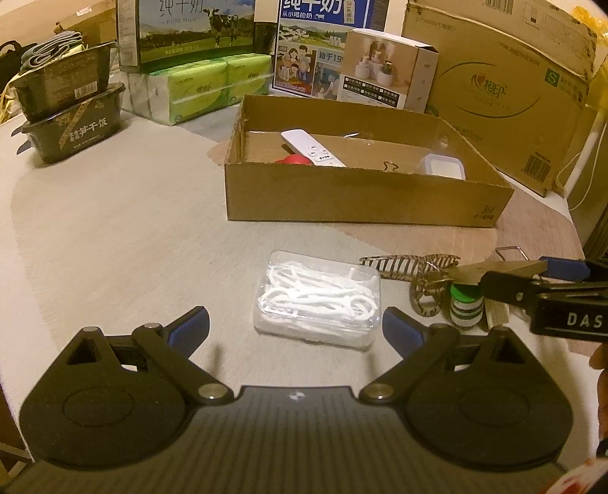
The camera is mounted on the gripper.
- Judge whether the surface at x=282, y=353 lies more than 23 cm away from the camera.
- No.
- Looking at this photo, what's the depth of the surface at x=414, y=120? In centimetres, please.
- 41.1 cm.
- What's the as-the-crow-flies distance from the surface at x=414, y=120 to the surface at x=500, y=148? In centimetres, please.
- 21.0 cm.
- Please report the distance between the lens and the surface at x=428, y=145. In centimetres, please.
- 44.5 cm.
- Camera distance of the surface at x=188, y=378? In centimetres, please.
- 6.4 cm.
- Need depth of the surface at x=507, y=71 from the camera. In centimetres, please.
- 33.6 cm.
- does the surface at x=500, y=148 sit further than 30 cm away from the lens
- Yes.
